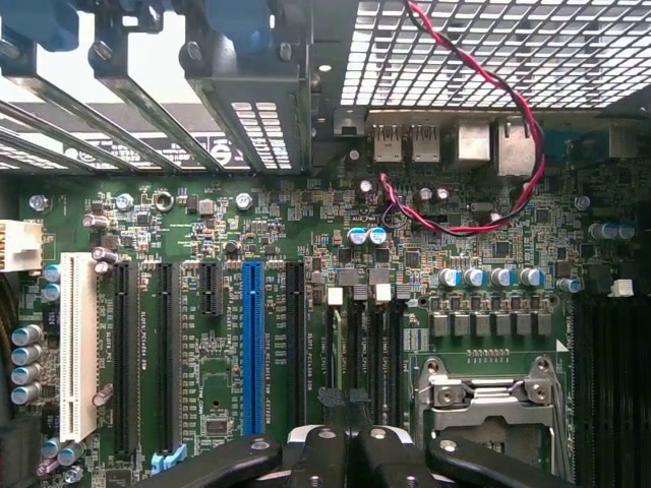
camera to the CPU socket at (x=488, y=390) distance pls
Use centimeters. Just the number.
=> 19.7
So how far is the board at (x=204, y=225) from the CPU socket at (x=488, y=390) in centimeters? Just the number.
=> 16.3
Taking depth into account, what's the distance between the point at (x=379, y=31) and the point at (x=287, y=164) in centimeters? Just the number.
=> 8.2
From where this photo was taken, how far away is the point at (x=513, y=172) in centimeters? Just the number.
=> 17.5
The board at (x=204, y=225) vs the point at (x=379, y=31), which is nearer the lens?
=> point at (x=379, y=31)
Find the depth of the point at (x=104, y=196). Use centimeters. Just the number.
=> 19.8
